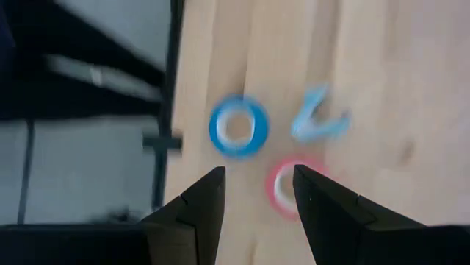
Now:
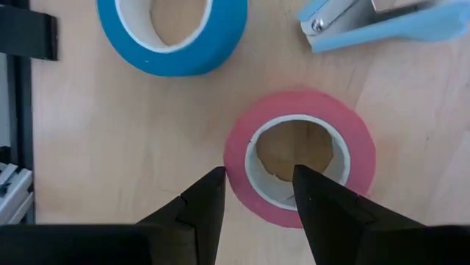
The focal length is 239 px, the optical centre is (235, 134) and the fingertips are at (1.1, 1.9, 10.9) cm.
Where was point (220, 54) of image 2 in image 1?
[259, 143]
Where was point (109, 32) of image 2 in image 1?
[211, 134]
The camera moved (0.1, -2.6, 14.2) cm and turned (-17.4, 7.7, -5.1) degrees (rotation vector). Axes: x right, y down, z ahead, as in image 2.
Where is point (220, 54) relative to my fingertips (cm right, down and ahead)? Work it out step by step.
Match in image 1: (259, 143)
Lens distortion: small, but the point shifts too little to triangulate reliably
Depth: about 10.4 cm
Right of the camera = (x - centre x) * depth / focal length = (220 - 235) * 10.4 / 239 = -0.7 cm
Down from the camera = (y - centre y) * depth / focal length = (54 - 134) * 10.4 / 239 = -3.5 cm
From the fingertips = (right, down, depth) - fingertips = (-0.7, -3.5, 10.4) - (1.1, 1.9, 10.9) = (-1.8, -5.4, -0.5) cm
Between the fingers? no
